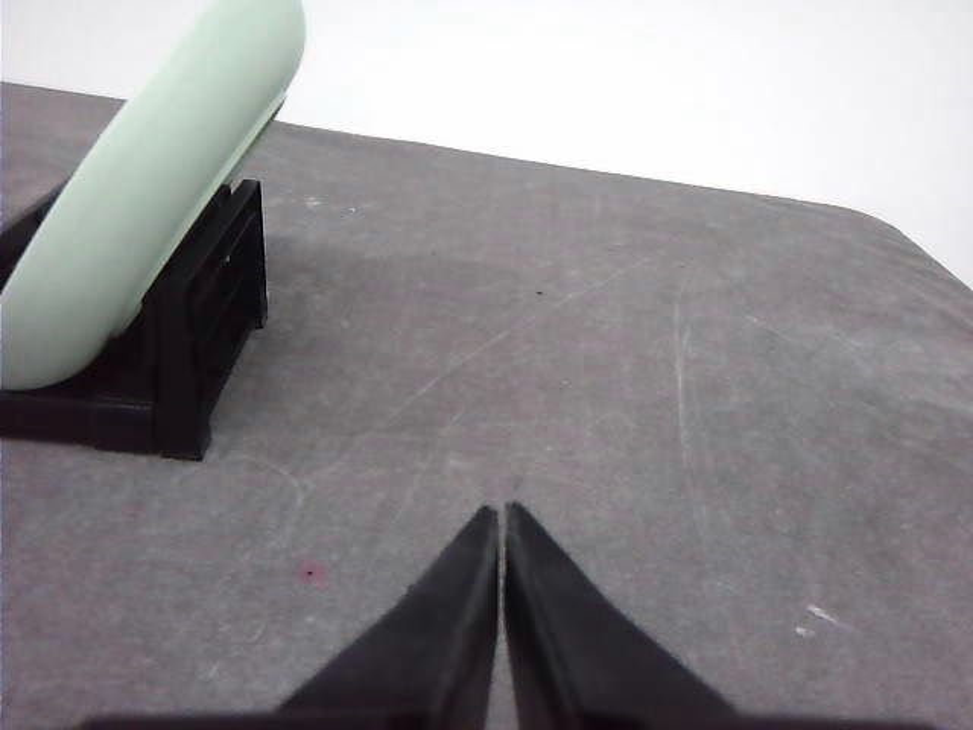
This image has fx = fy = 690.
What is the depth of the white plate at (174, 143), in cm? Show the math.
Actual span ≈ 3.9 cm
Edges: (90, 152), (191, 222)
Span in the image = √((191 − 90)² + (222 − 152)²) = 123 px
Depth = focal length × actual span / span in the image = 690 × 3.9 / 123 = 21.9 cm
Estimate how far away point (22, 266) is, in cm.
19.6
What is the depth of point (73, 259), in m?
0.199
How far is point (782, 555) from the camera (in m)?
0.291
